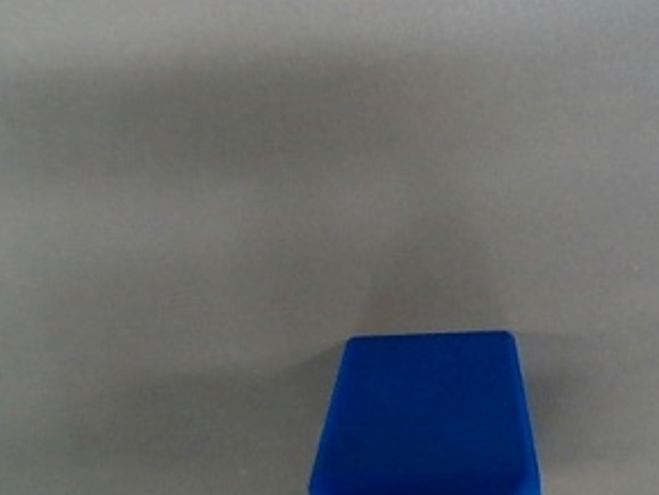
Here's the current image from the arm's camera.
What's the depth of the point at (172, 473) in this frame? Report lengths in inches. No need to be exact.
10in.
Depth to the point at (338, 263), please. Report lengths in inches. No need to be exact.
9in.
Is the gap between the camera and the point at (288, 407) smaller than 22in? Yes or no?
Yes.
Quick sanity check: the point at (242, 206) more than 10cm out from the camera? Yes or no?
Yes.
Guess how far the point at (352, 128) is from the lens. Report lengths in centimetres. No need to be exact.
22cm.
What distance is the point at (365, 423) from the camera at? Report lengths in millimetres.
194mm.
